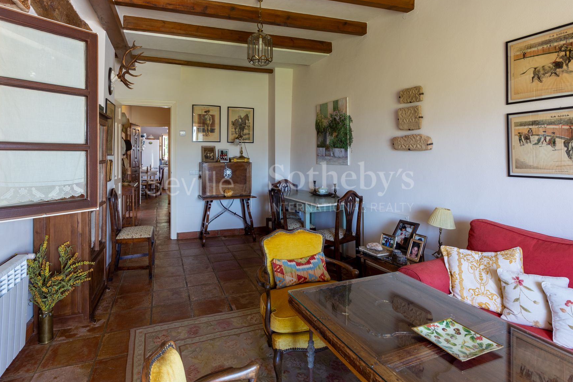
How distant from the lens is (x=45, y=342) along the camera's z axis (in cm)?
237

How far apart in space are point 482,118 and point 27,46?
3.05 metres

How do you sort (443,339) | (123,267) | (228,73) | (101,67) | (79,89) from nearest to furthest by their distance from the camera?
(443,339)
(79,89)
(101,67)
(123,267)
(228,73)

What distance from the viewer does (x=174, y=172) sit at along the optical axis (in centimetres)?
539

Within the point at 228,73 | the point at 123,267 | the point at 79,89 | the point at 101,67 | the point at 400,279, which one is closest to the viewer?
the point at 79,89

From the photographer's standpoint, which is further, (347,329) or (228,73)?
(228,73)

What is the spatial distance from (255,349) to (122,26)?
3748mm

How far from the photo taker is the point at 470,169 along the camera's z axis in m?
2.69

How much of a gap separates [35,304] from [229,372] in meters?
2.09

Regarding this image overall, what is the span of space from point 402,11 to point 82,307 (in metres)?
4.21

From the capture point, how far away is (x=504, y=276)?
1.93 metres

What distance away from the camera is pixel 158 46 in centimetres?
419

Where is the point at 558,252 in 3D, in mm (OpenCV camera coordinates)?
(1639, 369, 1927)

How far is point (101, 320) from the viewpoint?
2763 mm

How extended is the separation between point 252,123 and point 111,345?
4318 mm

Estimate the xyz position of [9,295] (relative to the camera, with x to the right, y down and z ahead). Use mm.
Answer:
(-1714, 646, 1896)

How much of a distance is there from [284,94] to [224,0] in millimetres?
2460

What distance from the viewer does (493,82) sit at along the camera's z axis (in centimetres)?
248

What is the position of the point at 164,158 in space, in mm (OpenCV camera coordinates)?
(-5756, -1520, 14512)

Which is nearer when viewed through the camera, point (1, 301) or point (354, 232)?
point (1, 301)

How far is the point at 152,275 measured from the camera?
3.81 m

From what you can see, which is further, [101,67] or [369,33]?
[369,33]

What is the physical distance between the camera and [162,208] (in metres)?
8.73
